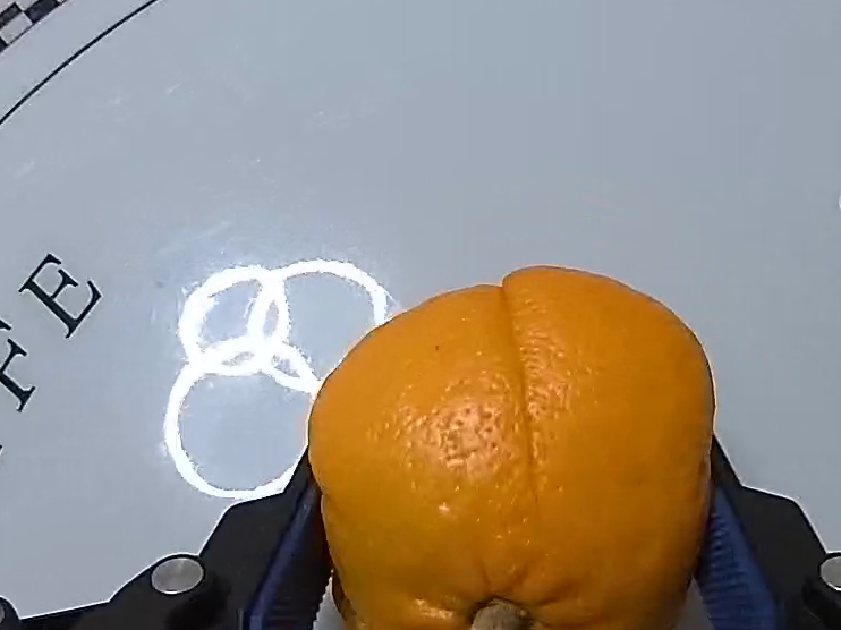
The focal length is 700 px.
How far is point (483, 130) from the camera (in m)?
0.170
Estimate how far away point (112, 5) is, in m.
0.195
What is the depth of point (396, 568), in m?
0.085
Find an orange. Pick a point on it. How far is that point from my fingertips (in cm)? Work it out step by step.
Where the fingertips would meet: pixel (514, 466), depth ~ 13.1 cm
Orange: pixel (514, 443), depth ~ 8.5 cm
Forward = object depth - fingertip depth = 8.5 - 13.1 = -4.6 cm
Right of the fingertips ~ 0.0 cm
Down from the fingertips ~ -1.5 cm
Straight-line distance = sqrt(forward**2 + right**2 + down**2) = sqrt((-4.6)**2 + 0.0**2 + (-1.5)**2) = 4.8 cm
